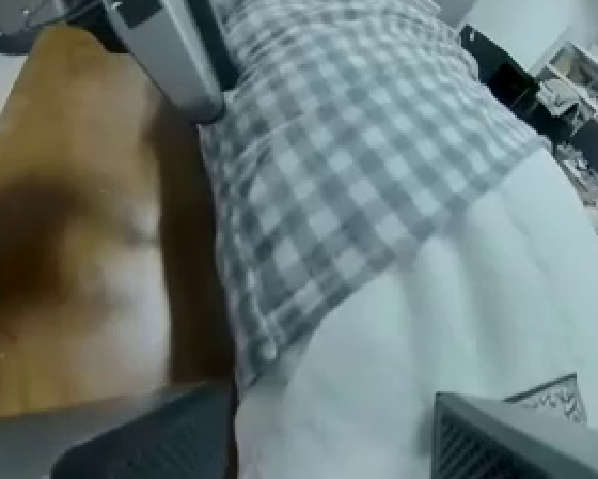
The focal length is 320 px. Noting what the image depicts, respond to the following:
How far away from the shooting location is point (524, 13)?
215.4 cm

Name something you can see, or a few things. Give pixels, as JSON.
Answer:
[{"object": "checked cloth", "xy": [342, 137]}]

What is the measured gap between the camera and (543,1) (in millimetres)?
2054

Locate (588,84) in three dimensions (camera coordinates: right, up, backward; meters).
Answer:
(3.360, 1.826, -2.725)

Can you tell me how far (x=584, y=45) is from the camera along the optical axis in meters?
2.598

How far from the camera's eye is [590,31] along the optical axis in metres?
2.428

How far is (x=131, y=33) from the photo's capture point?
147mm

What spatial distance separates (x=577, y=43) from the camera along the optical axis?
255.6 cm

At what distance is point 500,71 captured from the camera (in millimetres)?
1304

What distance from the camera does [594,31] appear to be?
2427mm

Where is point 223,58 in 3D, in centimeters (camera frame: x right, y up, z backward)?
(-5.5, 12.3, -20.7)
